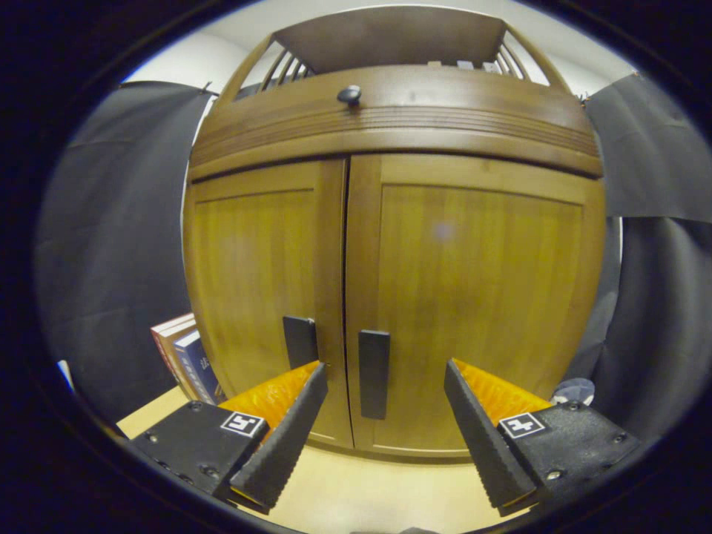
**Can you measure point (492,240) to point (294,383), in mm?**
201 mm.

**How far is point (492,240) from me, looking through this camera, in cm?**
18.6 cm.

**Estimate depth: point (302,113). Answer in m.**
0.213 m.

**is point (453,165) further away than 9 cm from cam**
Yep.

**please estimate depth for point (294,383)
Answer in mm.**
115 mm.

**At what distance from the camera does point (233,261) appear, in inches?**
11.1 in.

